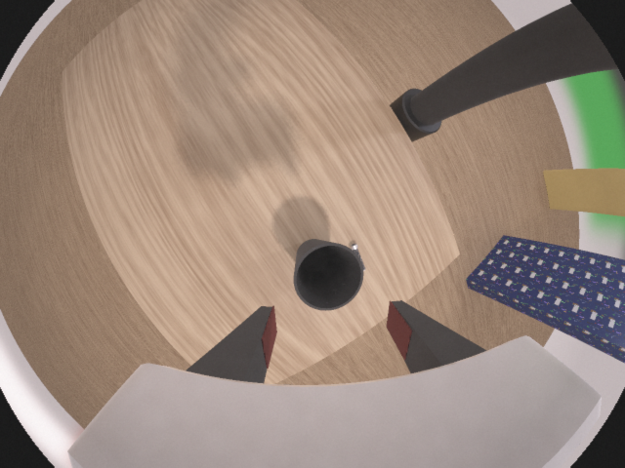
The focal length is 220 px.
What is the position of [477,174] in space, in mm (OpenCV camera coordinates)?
(1133, -413, 1151)

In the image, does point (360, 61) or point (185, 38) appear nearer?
point (185, 38)

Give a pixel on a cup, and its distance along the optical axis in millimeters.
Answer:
[326, 274], 302 millimeters

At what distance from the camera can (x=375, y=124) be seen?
311 mm

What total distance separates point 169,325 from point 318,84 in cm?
47.6

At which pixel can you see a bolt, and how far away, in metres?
[355,249], 0.320 metres

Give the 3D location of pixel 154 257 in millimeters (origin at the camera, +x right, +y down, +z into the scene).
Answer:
(-253, 38, 282)

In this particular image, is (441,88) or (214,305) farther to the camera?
(214,305)

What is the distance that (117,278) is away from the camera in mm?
878

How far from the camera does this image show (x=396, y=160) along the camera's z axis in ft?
1.062

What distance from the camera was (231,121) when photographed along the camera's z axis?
0.277m

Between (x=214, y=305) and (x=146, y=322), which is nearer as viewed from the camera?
(x=214, y=305)

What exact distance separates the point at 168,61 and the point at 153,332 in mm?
1334

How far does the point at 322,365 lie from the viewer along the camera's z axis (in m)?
1.132

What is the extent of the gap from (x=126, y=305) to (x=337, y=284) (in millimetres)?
1354

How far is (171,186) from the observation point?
0.274m

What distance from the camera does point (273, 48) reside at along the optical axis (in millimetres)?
267

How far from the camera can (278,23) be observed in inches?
10.19

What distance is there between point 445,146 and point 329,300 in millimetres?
1319
